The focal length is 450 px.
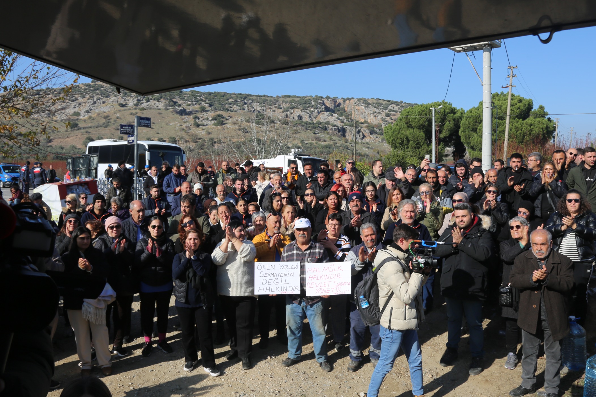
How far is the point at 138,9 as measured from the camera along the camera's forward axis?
1.89 meters

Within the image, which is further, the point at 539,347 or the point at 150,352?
the point at 150,352

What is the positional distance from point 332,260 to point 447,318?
2.37 meters

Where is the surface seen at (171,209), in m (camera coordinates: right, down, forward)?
(-3.21, 0.27, 11.51)

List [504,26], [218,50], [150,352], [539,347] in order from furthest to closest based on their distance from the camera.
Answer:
1. [150,352]
2. [539,347]
3. [218,50]
4. [504,26]

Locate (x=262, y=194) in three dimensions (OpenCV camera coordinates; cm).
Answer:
(-86, -9, 1086)

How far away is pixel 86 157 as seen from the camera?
2434 cm

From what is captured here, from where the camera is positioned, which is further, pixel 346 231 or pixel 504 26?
pixel 346 231

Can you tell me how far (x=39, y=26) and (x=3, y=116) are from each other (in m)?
9.66

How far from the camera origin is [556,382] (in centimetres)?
518

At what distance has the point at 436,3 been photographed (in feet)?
5.26

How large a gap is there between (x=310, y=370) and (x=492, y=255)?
2.92 meters

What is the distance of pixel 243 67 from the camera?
252cm

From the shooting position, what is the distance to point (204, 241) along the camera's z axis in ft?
20.8

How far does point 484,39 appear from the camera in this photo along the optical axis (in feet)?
6.17

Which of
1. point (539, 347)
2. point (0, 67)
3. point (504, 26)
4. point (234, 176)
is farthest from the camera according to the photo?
point (234, 176)

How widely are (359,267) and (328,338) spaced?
5.73 feet

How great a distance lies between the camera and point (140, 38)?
7.04 ft

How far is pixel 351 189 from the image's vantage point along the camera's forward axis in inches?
367

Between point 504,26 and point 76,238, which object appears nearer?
point 504,26

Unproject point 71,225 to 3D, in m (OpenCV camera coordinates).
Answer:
(-3.42, 0.40, 6.87)

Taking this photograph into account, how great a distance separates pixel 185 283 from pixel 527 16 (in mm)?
5458

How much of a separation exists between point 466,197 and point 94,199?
6691 millimetres
